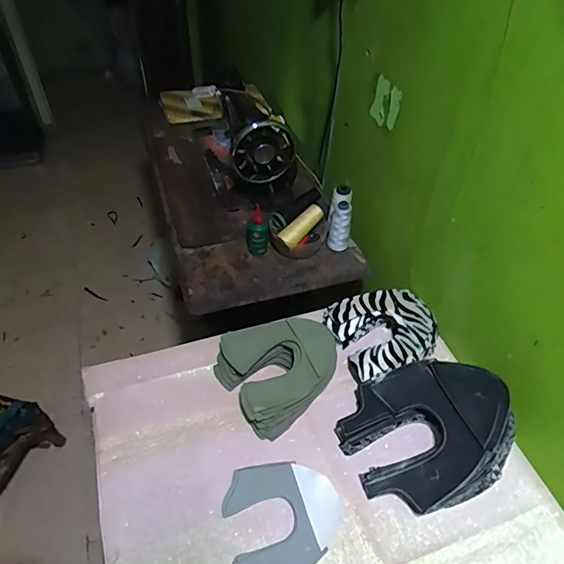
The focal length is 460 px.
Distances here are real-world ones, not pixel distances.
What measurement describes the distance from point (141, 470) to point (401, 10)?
89.3 centimetres

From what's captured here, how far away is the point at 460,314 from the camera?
30.75 inches

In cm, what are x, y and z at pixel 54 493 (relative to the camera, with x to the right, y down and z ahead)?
(-68.9, 64.3, 139.2)

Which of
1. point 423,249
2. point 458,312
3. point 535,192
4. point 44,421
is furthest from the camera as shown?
point 44,421

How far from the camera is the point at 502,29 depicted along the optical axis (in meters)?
0.586

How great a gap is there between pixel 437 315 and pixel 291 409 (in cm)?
33.3

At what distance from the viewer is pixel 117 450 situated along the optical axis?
0.684m

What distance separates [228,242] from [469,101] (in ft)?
1.808

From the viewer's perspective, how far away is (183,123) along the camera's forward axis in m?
1.391

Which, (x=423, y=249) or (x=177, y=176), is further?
(x=177, y=176)

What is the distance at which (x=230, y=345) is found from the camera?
77.9 cm

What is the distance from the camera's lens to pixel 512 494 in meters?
0.650

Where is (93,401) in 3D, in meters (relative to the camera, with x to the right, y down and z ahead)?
(-0.304, 0.192, 0.741)

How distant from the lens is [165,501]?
634 millimetres

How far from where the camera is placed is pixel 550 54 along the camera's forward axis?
1.709ft

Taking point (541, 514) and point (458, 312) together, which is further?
point (458, 312)

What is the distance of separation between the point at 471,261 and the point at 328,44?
74.7cm

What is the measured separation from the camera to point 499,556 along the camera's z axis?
601 millimetres

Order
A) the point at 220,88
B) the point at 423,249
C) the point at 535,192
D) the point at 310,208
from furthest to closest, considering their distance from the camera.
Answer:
the point at 220,88 → the point at 310,208 → the point at 423,249 → the point at 535,192

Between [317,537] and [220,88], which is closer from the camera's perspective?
[317,537]

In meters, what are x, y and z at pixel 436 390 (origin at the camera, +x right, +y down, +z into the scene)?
(0.231, 0.163, 0.688)

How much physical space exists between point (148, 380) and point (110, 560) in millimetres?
263

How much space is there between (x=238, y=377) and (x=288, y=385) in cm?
9.9
